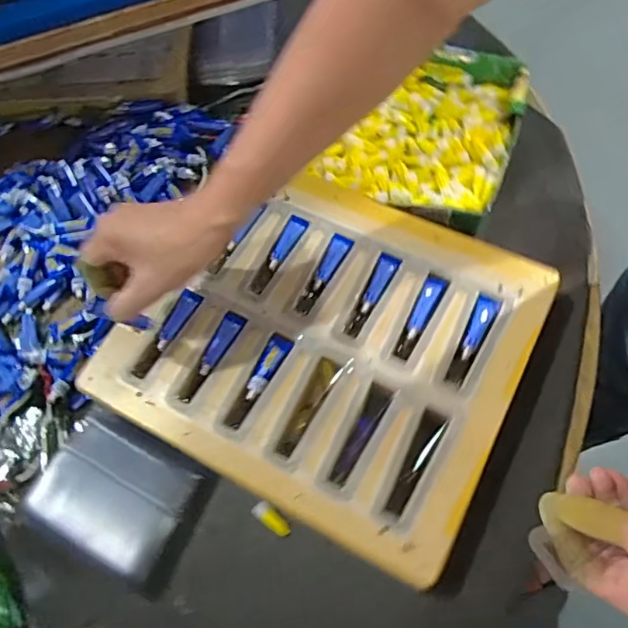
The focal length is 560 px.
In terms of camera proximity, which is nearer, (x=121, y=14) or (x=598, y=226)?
(x=121, y=14)

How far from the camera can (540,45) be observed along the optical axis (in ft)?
1.960

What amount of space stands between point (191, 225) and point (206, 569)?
0.900 ft

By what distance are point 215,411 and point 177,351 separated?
0.221ft

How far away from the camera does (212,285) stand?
20.49 inches

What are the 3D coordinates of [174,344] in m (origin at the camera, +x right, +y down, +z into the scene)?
(-0.125, 0.027, 0.501)

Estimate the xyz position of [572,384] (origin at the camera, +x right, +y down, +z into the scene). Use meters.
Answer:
(0.238, 0.065, 0.514)

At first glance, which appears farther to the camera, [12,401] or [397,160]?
[397,160]

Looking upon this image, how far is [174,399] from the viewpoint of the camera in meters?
0.475

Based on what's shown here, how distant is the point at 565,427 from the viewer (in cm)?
49.8

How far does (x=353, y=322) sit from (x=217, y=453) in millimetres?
162

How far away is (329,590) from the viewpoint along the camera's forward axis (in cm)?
44.3

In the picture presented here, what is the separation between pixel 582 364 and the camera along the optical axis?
521 mm

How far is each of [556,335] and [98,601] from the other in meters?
0.462

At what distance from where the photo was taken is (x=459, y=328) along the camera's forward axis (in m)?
0.491

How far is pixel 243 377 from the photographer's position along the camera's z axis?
0.481m

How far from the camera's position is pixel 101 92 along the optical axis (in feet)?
2.111

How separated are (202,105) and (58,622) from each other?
53.3cm

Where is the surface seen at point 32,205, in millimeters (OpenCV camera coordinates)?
(-297, -114, 589)

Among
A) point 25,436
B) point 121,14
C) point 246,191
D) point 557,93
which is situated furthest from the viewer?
point 557,93

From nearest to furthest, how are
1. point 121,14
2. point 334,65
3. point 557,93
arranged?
point 334,65 < point 121,14 < point 557,93

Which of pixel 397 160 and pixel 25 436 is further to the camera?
pixel 397 160

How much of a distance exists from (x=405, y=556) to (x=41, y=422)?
0.331 m
